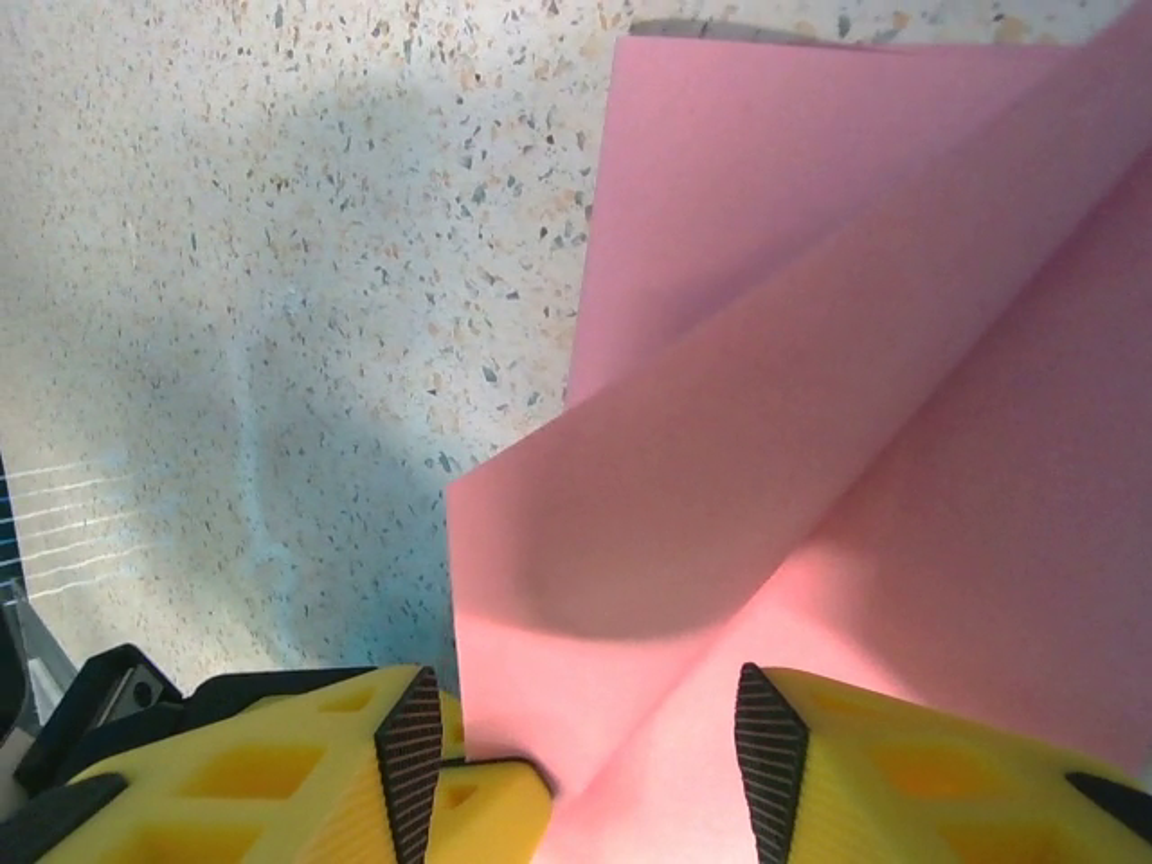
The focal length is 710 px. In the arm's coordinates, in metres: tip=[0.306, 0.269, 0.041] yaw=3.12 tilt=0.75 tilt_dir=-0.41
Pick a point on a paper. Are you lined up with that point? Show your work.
Paper: pixel (825, 220)
Where the gripper would land if lowered vertically: (696, 630)
Gap right in the image ≈ 0.016 m
Gap up in the image ≈ 0.062 m
Image right, in the arm's axes = (cos(yaw), sin(yaw)) = (cos(3.12), sin(3.12)) = (-1.000, 0.022)
Image up, in the arm's axes = (-sin(yaw), cos(yaw)) = (-0.022, -1.000)
Move = gap right * image right + gap up * image up = 0.016 * (-1.000, 0.022) + 0.062 * (-0.022, -1.000) = (-0.017, -0.062) m
New position = tip + move = (0.306, 0.269) + (-0.017, -0.062) = (0.289, 0.207) m
Distance to move = sqrt((-0.017)^2 + (-0.062)^2) = 0.064 m
Lined up (within 0.02 m)? 0.064 >= 0.02, so no
